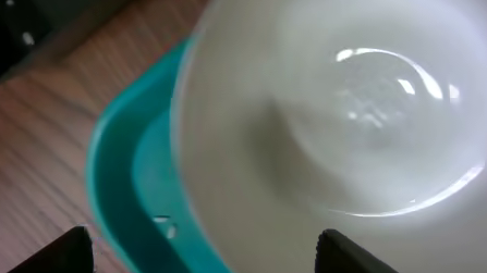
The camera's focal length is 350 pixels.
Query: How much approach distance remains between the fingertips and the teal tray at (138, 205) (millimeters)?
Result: About 56 mm, forward only.
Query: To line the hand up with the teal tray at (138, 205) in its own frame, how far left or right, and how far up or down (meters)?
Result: It's 0.029 m to the left and 0.030 m down.
